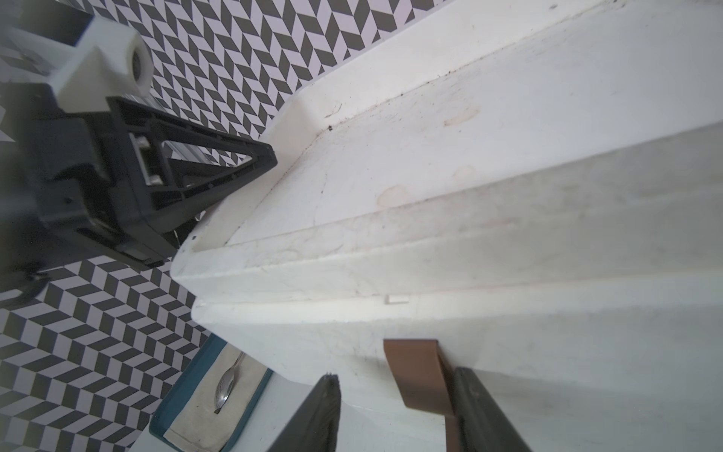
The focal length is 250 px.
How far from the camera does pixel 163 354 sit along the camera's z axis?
520 mm

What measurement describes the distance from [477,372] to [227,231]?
152 millimetres

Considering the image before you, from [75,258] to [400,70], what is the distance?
228 mm

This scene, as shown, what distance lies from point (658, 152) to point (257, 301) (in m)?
0.135

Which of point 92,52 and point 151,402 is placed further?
point 151,402

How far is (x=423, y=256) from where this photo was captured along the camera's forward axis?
0.219 ft

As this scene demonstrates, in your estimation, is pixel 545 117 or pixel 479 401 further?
pixel 545 117

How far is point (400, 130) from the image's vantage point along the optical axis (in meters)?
0.154

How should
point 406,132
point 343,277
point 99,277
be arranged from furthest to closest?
point 99,277
point 406,132
point 343,277

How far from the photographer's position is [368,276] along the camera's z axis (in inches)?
3.17

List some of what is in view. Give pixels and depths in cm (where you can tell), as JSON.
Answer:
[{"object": "small brown handle", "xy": [418, 376]}, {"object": "beige cloth", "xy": [203, 422], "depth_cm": 36.5}, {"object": "metal spoon", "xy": [229, 386], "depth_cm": 38.3}]

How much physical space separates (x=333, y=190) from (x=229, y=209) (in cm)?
7.2

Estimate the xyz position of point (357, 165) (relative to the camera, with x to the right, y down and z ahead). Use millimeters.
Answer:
(-8, -37, 150)

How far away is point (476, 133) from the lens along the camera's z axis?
114 mm

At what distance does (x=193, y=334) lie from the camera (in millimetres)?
567

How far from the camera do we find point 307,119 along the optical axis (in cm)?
23.8

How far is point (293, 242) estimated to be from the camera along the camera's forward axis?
95 mm

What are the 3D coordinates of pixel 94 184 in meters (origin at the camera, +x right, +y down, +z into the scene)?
(-0.123, -0.020, 0.112)
